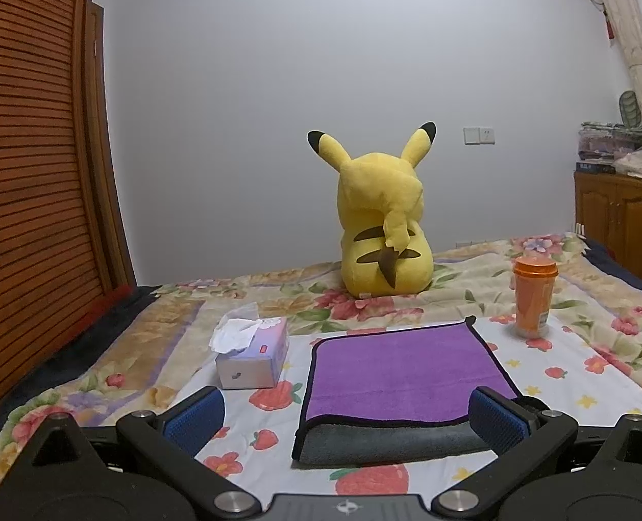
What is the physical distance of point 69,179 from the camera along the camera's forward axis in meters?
0.815

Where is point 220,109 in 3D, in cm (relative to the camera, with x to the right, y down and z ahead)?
(-50.6, -76.2, 175.1)

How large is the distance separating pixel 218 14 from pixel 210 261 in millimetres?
1333

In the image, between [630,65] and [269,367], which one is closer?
[269,367]

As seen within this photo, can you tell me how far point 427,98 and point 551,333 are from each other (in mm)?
1475

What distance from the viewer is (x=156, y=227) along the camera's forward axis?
1.911 metres

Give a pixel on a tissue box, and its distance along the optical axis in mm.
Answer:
(254, 357), 529 mm

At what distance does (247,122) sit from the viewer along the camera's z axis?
69.55 inches

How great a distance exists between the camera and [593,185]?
155.4cm

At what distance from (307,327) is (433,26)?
167.5 cm

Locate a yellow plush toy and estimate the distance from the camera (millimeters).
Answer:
[387, 235], 847 millimeters

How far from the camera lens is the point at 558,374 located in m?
0.449

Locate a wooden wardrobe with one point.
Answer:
(14, 179)

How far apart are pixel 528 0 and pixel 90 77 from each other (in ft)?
6.919

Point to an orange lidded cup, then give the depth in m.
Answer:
(533, 298), 0.548 m

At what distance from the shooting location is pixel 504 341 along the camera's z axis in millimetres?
575

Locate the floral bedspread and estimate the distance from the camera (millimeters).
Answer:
(601, 337), 541 millimeters

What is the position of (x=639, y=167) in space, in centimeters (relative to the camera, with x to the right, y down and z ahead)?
(136.5, -46.2, 118.9)

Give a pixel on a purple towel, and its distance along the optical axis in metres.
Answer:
(402, 375), 0.522 metres

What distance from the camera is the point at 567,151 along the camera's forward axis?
1.690 metres

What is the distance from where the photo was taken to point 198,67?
5.574 ft

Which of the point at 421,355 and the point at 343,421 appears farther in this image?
the point at 421,355

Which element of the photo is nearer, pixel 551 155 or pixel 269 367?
pixel 269 367
